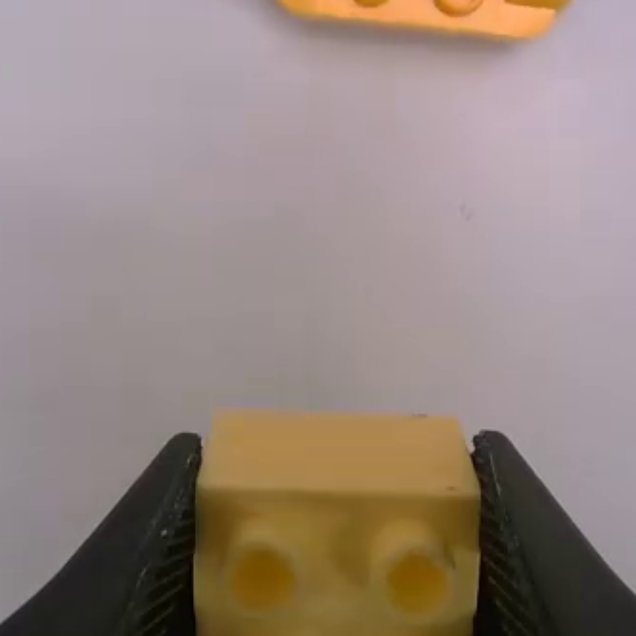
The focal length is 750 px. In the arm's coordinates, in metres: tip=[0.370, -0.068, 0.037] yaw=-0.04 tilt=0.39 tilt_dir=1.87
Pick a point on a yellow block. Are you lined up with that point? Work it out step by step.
Yellow block: pixel (338, 531)
Spot straight below the gripper: (324, 479)
Error right in the image ~ 0.003 m
Error up in the image ~ -0.002 m
Image right, in the arm's axes = (cos(yaw), sin(yaw)) = (cos(-0.04), sin(-0.04)) = (0.999, -0.040)
Image up, in the arm's axes = (-sin(yaw), cos(yaw)) = (0.040, 0.999)
Move = error right * image right + error up * image up = 0.003 * (0.999, -0.040) + (-0.002) * (0.040, 0.999) = (0.003, -0.002) m
Target = tip + move = (0.370, -0.068) + (0.003, -0.002) = (0.373, -0.070) m
Length of the move = sqrt(0.003**2 + (-0.002)**2) = 0.004 m
Lined up (within 0.02 m)? 0.004 < 0.02, so yes
